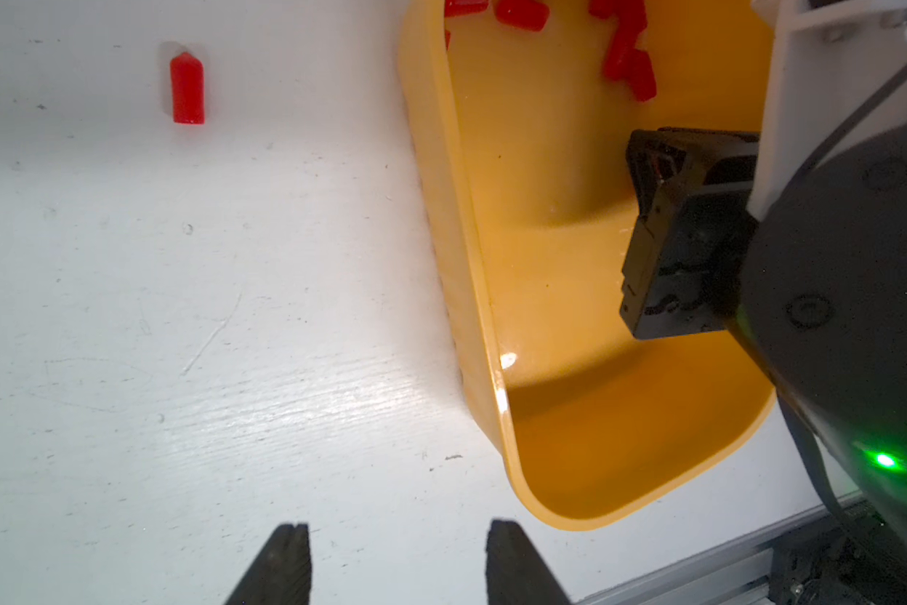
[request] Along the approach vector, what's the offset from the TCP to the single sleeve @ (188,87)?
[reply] 13.2 cm
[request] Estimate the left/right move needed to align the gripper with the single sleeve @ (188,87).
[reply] left: 8.1 cm
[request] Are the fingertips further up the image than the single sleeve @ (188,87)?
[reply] no
